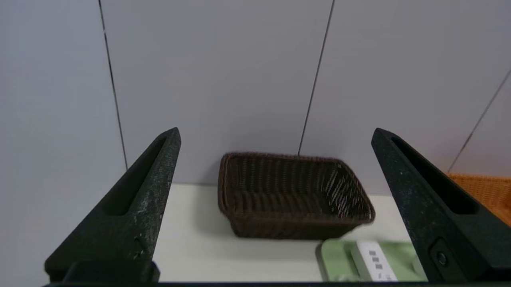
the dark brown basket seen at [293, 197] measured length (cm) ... 29.5
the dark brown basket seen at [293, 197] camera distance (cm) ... 61.5
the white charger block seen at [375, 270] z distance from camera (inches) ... 17.4
